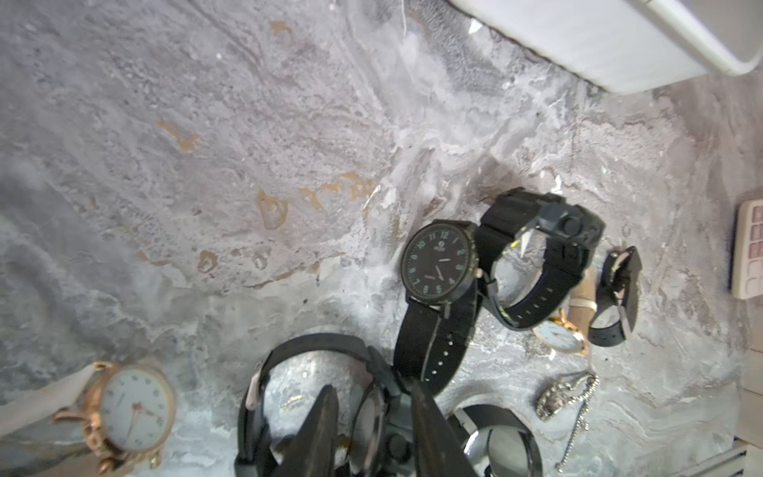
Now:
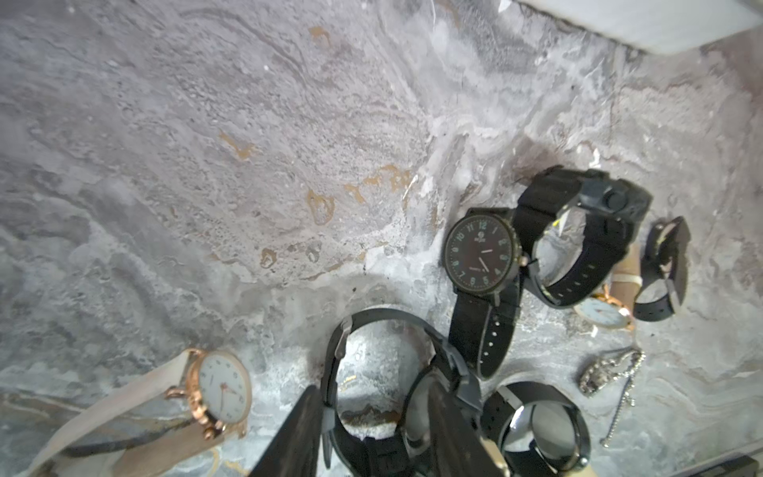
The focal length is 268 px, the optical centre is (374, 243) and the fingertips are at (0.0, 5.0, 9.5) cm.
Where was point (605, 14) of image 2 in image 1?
[568, 49]
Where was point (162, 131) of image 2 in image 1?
[87, 110]
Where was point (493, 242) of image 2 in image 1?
[452, 251]
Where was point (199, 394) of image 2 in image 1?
[98, 418]
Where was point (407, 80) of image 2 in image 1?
[374, 87]
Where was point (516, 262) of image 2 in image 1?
[471, 272]
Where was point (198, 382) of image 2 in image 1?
[99, 403]
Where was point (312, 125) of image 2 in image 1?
[268, 122]
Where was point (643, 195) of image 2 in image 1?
[597, 223]
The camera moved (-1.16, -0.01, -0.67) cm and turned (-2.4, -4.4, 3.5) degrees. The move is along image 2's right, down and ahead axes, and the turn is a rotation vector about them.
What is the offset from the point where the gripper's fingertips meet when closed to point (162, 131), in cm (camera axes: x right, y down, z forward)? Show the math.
Same point in image 1: (87, 110)
Lens distortion: small
With the camera's turn undone = (87, 110) rotated by (2.4, 4.4, -3.5) degrees = (116, 123)
Shift in x = 116 − 162 = -46 px
Pixels from centre = 116 − 374 = -258 px
Depth = (focal length × move right − pixels from centre × move ahead) ÷ shift = (268 × (-1.16) − (-258) × (-0.67)) ÷ (-46) = (-310.88 − 172.86) ÷ (-46) = -483.74 ÷ (-46) = 10.5 cm
Right of the camera ≈ -8.3 cm
Down from the camera ≈ -4.1 cm
Offset = (right, down, depth) − fingertips = (-8.3, -4.1, 10.5) − (0.0, 5.0, 9.5) = (-8.3, -9.1, 1.0) cm
Between the fingers? no
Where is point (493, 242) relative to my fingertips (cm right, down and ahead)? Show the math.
Same point in image 1: (452, 251)
Lens distortion: small
With the camera's turn undone = (452, 251) rotated by (2.4, 4.4, -3.5) degrees = (475, 234)
Shift in x = 475 − 493 = -18 px
Pixels from centre = 475 − 374 = 101 px
Depth = (focal length × move right − pixels from centre × move ahead) ÷ shift = (268 × (-1.16) − 101 × (-0.67)) ÷ (-18) = (-310.88 − (-67.67)) ÷ (-18) = -243.21 ÷ (-18) = 13.5 cm
Right of the camera = (x − centre x) × depth ÷ focal length = (493 − 374) × 13.5 ÷ 268 = 6.0 cm
Down from the camera = (y − centre y) × depth ÷ focal length = (242 − 243) × 13.5 ÷ 268 = -0.1 cm
Offset = (right, down, depth) − fingertips = (6.0, -0.1, 13.5) − (0.0, 5.0, 9.5) = (6.0, -5.1, 4.0) cm
Between the fingers? no
